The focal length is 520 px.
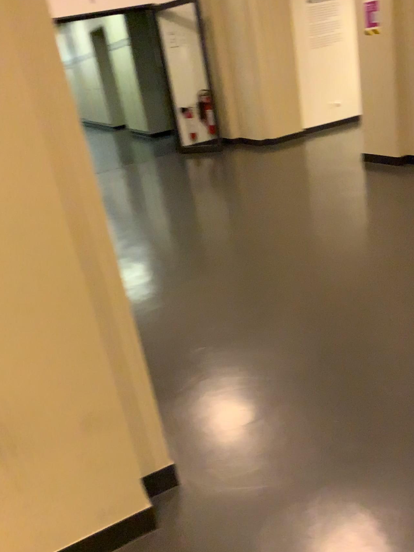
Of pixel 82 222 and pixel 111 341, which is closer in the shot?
pixel 82 222

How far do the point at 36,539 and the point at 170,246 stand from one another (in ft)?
9.60

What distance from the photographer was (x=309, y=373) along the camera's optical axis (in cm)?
236

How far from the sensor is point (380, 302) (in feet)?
9.33

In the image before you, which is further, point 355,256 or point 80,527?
point 355,256

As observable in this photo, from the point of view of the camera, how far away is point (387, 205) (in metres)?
4.34

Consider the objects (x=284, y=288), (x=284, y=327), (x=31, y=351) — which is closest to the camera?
(x=31, y=351)

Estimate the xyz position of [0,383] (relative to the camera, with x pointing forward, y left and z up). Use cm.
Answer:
(137, 54, -28)

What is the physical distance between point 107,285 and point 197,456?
0.84m

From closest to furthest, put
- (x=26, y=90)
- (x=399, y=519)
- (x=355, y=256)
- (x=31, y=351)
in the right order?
(x=26, y=90) < (x=31, y=351) < (x=399, y=519) < (x=355, y=256)

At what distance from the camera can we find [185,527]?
5.57ft

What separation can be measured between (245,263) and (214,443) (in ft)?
6.01

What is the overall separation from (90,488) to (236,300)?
1.77m

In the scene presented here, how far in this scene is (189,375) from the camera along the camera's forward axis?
2.52 metres

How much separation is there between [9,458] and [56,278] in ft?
1.74

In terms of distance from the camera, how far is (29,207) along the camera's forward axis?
1.27 m

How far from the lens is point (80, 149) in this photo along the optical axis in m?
1.43

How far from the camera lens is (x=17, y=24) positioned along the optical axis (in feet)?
3.91

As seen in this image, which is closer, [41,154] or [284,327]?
[41,154]

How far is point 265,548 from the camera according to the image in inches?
62.1

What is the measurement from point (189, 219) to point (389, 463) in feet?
11.1

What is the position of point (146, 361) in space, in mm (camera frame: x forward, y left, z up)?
(2710, 317, -443)

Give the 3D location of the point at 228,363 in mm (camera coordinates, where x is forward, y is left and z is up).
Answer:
(2559, -108, -431)
